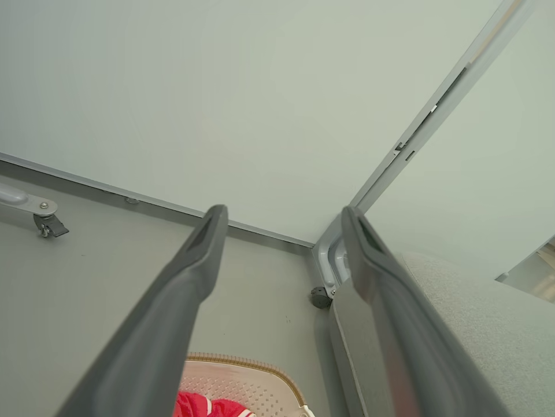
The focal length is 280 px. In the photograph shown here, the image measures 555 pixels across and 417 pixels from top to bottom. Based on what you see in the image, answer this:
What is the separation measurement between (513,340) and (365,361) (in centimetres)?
26.9

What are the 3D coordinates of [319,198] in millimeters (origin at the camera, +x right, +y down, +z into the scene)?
(125, -30, 836)

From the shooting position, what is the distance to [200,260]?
0.08m

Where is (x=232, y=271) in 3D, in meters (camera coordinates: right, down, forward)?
(-0.124, 0.175, 0.786)

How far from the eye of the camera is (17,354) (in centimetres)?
43.3

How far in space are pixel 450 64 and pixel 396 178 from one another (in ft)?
1.04

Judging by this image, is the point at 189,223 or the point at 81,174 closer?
the point at 81,174

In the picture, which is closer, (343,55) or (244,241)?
(343,55)

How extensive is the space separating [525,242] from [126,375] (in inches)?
61.61

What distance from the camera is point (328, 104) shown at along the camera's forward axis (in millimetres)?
666

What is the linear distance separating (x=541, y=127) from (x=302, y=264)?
84.4cm

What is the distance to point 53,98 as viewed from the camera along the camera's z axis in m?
0.55

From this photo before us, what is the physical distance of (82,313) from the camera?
0.53 m

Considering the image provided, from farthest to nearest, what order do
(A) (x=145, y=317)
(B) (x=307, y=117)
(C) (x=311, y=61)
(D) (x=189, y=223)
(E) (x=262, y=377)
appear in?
(D) (x=189, y=223)
(B) (x=307, y=117)
(C) (x=311, y=61)
(E) (x=262, y=377)
(A) (x=145, y=317)

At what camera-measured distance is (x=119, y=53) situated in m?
0.53

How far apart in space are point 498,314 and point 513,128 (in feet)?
1.85

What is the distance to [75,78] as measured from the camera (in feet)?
1.76

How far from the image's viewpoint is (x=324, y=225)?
90.8cm

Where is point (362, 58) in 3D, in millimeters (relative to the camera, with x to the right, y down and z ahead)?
(189, -332, 613)

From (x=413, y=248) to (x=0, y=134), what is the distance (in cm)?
124.5

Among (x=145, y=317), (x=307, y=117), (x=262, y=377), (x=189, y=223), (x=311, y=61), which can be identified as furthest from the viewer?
(x=189, y=223)

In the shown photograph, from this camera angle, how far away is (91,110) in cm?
57.8

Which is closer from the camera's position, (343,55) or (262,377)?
(262,377)
